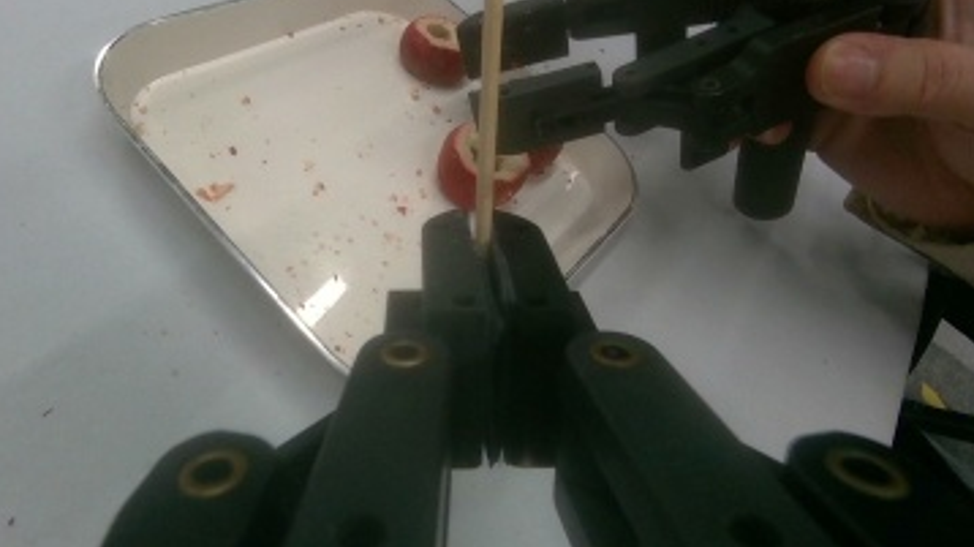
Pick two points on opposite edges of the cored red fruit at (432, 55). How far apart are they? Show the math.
Actual span ≈ 2.7 cm
Endpoints: (432, 17), (432, 83)
Span in pixels = 83 − 17 = 66 px
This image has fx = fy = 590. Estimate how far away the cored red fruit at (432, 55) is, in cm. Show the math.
Depth = focal length × actual span ÷ span in pixels = 590 × 2.7 ÷ 66 = 24.1 cm
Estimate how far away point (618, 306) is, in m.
0.21
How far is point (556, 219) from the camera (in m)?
0.22
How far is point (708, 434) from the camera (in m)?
0.06
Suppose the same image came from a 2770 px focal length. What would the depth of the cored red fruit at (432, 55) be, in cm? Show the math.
Depth = focal length × actual span ÷ span in pixels = 2770 × 2.7 ÷ 66 = 113.3 cm
